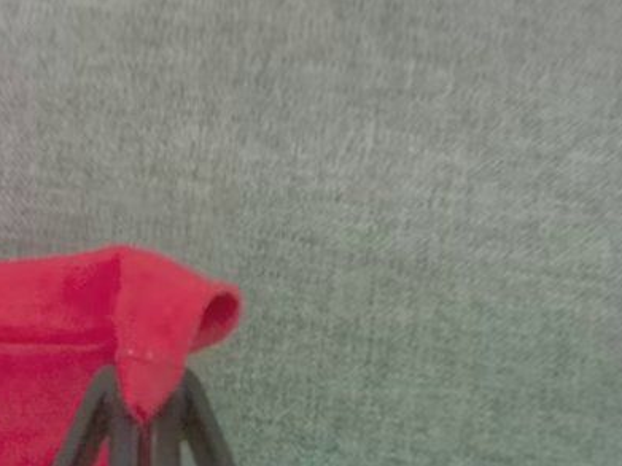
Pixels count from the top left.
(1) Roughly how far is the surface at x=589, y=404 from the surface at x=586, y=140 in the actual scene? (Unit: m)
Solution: 0.04 m
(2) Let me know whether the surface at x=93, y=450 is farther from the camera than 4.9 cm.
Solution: Yes
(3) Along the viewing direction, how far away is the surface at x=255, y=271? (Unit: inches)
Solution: 5 in
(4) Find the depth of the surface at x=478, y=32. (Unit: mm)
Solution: 150 mm
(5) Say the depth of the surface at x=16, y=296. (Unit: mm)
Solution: 111 mm
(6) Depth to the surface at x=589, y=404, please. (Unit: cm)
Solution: 14 cm
